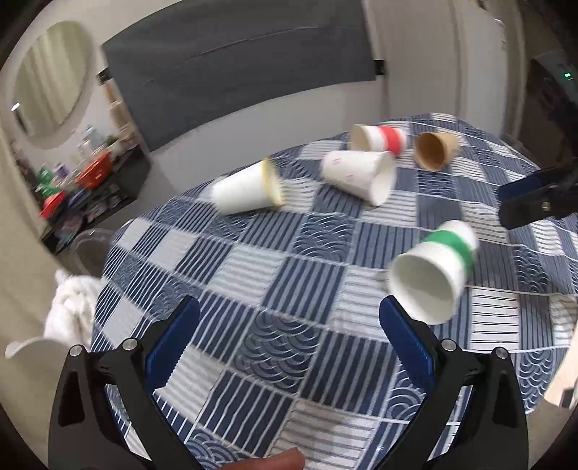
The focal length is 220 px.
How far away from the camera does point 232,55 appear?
653 millimetres

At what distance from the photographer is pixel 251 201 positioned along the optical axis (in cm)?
29.8

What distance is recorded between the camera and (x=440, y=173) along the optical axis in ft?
1.016

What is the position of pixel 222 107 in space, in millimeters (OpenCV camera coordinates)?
(-278, -542, 798)

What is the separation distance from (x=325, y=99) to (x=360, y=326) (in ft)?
3.368

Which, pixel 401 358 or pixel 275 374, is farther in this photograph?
pixel 275 374

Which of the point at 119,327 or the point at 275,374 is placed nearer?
the point at 275,374

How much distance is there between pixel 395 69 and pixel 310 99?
0.487m

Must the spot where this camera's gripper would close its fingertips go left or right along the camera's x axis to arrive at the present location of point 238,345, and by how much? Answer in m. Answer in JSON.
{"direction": "left", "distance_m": 0.050}

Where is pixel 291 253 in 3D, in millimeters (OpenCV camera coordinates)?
(4, 21, 267)

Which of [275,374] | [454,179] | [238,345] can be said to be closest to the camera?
[275,374]

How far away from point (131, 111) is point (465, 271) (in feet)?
3.655

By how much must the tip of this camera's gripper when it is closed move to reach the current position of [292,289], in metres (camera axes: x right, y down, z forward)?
(0.005, 0.023, 0.102)

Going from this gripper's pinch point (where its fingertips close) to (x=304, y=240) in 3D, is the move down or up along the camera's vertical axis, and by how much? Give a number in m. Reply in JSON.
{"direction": "up", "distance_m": 0.029}

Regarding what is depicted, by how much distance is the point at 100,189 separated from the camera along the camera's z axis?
55.0 centimetres

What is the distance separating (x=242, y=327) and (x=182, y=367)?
8.5 centimetres

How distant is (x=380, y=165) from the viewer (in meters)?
0.275

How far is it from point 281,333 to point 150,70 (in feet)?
3.302

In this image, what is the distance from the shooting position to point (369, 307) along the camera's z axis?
19.9 cm

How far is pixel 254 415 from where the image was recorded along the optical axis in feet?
0.487

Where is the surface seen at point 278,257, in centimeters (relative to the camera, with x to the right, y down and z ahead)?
(-1.2, 2.6, 26.7)

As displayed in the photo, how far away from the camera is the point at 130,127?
2.291 ft

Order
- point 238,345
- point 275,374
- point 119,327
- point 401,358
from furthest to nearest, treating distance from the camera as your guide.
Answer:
point 119,327, point 238,345, point 275,374, point 401,358

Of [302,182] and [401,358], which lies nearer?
[401,358]

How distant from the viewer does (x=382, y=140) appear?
31.3cm

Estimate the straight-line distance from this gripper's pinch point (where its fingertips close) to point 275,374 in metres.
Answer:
0.102

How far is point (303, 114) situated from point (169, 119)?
23.91 inches
